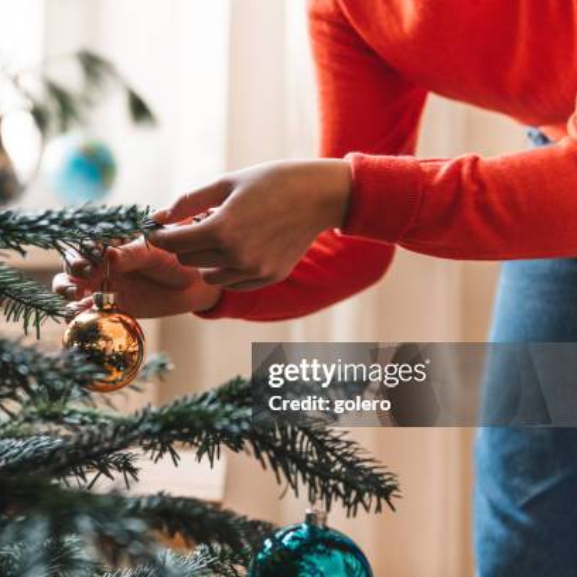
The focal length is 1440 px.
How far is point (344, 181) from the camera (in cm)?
117.6
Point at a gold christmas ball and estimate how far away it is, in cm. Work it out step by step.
Location: (108, 341)
Opposite edges: (94, 294), (126, 385)
Apparent size = √((126 − 94)² + (385 − 294)²) = 96 px
Actual size ≈ 7.1 cm
Distance from the camera = focal length × actual size / apparent size = 1440 × 7.1 / 96 = 106.5 cm
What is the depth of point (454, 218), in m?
1.18
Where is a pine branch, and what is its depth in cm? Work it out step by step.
Location: (234, 433)
Opposite edges: (24, 410), (395, 478)
Apparent size = √((395 − 24)² + (478 − 410)²) = 377 px
Actual size ≈ 24.9 cm
Distance from the camera = focal length × actual size / apparent size = 1440 × 24.9 / 377 = 95.1 cm
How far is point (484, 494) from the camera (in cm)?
156.4
